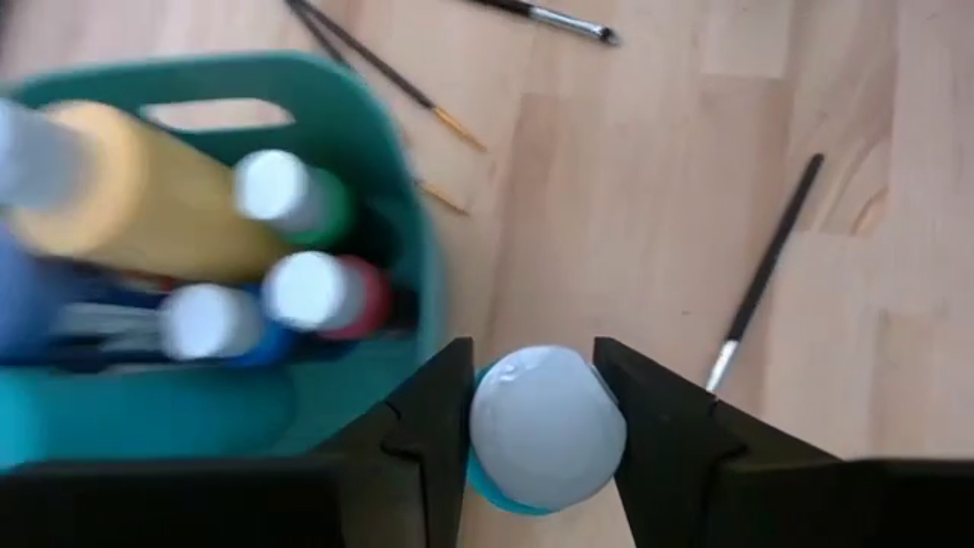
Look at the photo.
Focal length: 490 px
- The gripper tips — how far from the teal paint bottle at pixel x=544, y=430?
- About 24 mm.
